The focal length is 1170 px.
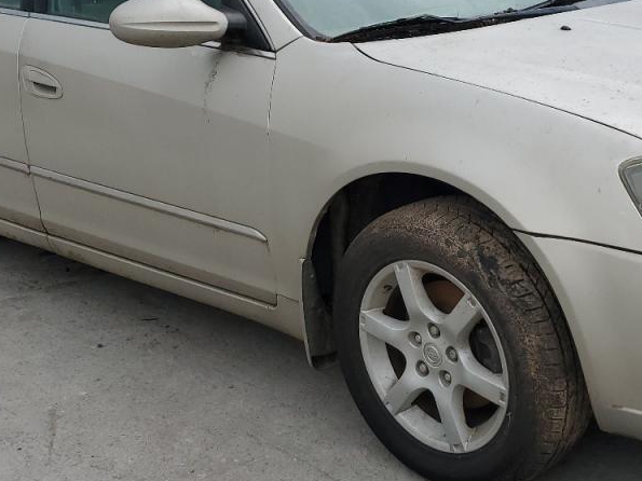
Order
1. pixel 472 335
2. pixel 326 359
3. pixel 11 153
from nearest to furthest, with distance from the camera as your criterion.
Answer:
1. pixel 472 335
2. pixel 326 359
3. pixel 11 153

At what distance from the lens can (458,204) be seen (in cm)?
286

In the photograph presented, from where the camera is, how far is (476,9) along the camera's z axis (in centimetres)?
349

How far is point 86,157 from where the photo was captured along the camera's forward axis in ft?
12.6

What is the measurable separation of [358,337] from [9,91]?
1.74 metres

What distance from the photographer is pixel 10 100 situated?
163 inches

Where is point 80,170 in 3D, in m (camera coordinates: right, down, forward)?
(-0.78, -0.23, 3.88)

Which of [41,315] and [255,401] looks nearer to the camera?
[255,401]

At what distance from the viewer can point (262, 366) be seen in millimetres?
3895

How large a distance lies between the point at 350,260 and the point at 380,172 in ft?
0.84

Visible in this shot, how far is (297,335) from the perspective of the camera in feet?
11.2

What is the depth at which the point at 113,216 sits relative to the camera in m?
3.82

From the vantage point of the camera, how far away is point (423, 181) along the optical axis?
3012mm

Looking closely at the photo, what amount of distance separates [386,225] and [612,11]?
113cm

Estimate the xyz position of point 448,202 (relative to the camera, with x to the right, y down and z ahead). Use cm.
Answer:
(31, -9, 288)

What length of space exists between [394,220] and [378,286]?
0.19m

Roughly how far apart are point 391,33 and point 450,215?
66 cm

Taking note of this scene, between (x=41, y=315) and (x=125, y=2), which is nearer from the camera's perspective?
(x=125, y=2)

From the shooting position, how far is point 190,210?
3.52 m

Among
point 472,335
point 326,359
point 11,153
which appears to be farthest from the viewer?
point 11,153

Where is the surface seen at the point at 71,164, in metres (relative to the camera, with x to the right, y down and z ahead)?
(-0.81, -0.25, 3.91)

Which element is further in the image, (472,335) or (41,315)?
(41,315)

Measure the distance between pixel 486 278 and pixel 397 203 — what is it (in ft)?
1.66
